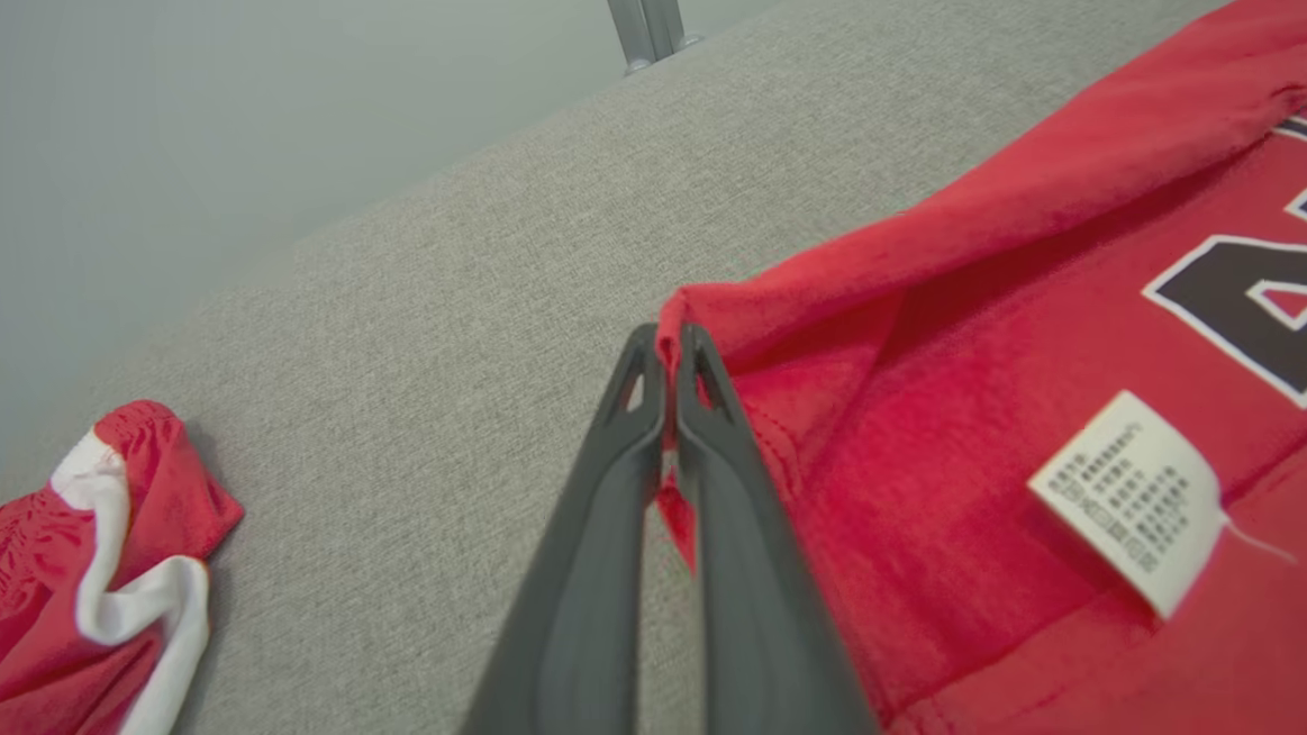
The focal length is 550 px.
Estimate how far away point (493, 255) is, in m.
0.23
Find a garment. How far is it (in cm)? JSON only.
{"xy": [1140, 261], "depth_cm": 15.0}
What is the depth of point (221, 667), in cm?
15.2
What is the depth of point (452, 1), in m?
0.51
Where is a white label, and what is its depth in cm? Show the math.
Position in the image: (1129, 486)
Edges: (1078, 434), (1206, 560)
Size in pixels = √((1206 - 1078)² + (560 - 434)²) = 180 px
True size ≈ 3.3 cm
Distance from the camera = focal length × true size / size in pixels = 550 × 3.3 / 180 = 10.1 cm
